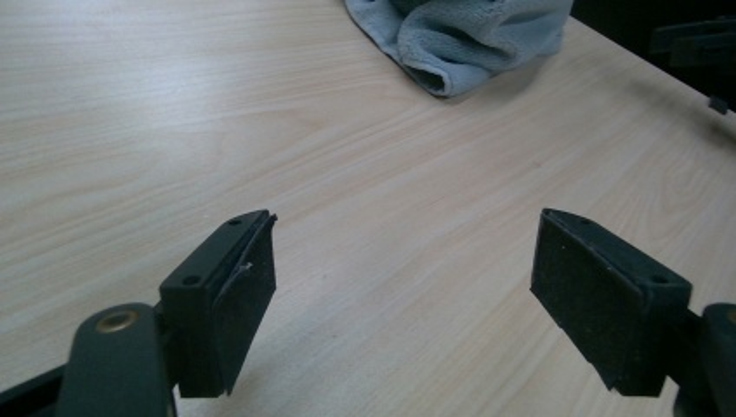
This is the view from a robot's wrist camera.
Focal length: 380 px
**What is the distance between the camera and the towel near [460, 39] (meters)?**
0.287 metres

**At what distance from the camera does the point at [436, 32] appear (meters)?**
0.287 metres

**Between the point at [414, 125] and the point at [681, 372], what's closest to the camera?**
the point at [681, 372]

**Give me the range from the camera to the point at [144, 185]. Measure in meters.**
0.164 metres

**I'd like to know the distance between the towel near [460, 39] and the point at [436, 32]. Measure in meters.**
0.019 metres

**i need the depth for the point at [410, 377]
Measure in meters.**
0.144 metres

